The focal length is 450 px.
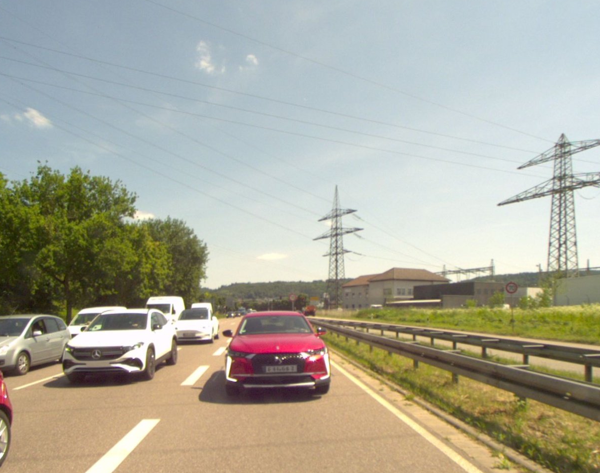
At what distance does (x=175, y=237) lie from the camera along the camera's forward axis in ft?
199

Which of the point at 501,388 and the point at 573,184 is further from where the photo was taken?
the point at 573,184

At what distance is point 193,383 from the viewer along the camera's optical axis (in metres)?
9.64

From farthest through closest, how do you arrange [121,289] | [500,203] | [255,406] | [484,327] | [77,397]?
[500,203], [121,289], [484,327], [77,397], [255,406]

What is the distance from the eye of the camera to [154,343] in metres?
10.1

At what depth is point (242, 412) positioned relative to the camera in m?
6.86

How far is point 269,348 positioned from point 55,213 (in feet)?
72.6

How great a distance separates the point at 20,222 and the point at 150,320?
2168cm

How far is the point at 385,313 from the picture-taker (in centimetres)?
6423

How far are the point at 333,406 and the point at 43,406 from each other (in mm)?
5211

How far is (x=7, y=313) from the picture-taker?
3679 centimetres

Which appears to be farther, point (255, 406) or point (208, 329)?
point (208, 329)

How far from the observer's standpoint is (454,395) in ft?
23.7

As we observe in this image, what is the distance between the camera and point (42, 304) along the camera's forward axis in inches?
1651

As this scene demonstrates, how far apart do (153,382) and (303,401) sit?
4.14 m

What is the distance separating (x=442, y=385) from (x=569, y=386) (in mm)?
2719

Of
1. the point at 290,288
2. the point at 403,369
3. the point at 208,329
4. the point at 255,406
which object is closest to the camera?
the point at 255,406

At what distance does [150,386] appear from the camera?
366 inches

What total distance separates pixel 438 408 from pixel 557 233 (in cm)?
6551

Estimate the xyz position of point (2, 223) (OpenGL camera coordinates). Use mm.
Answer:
(-17418, 756, -25295)

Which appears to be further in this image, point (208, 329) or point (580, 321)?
point (580, 321)

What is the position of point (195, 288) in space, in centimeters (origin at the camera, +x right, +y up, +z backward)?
(-1818, -884, -7536)

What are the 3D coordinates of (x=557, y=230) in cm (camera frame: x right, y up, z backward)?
(3267, 23, -6274)
